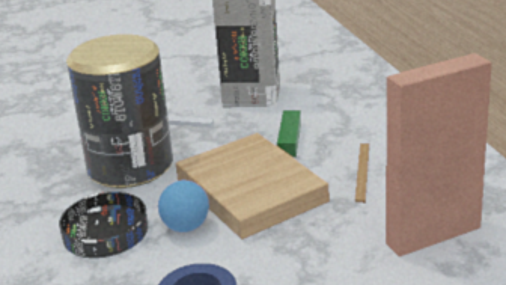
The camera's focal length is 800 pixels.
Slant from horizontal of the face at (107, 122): 90°
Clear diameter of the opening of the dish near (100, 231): 0.06 meters
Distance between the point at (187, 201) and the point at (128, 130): 0.09 meters
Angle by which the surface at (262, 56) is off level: 90°
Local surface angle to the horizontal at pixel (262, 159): 0°
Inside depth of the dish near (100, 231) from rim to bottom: 0.01 meters
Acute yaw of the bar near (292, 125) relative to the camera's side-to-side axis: 83°
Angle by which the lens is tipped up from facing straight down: 61°
